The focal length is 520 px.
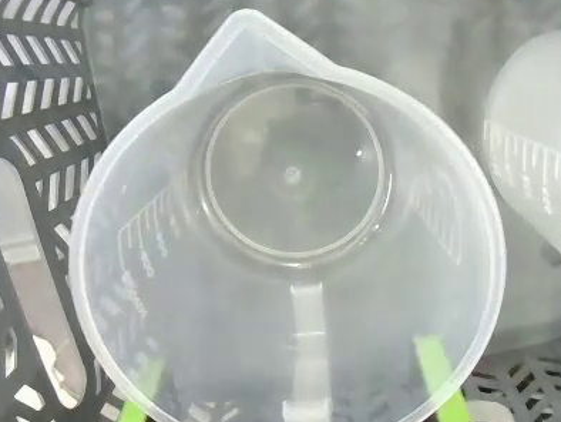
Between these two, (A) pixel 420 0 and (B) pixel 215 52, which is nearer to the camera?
(B) pixel 215 52

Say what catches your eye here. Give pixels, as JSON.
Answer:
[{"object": "clear graduated plastic jug", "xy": [284, 307]}]

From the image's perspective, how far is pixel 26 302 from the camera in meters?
0.14

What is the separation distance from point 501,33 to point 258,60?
0.14 metres

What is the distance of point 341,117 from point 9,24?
0.13 meters

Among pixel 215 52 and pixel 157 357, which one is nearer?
pixel 215 52

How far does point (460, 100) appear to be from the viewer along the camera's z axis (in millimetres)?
205

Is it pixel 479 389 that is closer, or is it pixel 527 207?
pixel 527 207

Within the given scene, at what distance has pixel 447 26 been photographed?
0.20m

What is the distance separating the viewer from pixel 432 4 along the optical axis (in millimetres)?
194

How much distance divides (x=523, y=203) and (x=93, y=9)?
185mm

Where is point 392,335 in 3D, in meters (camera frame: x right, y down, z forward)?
(0.032, 0.035, 0.140)

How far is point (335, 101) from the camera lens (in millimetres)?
201

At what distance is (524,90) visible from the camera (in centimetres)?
16.5

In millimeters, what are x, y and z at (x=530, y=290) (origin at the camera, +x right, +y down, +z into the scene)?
(121, 37, 228)

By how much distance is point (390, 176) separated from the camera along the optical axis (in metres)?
0.20

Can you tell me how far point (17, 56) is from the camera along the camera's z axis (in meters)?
0.15
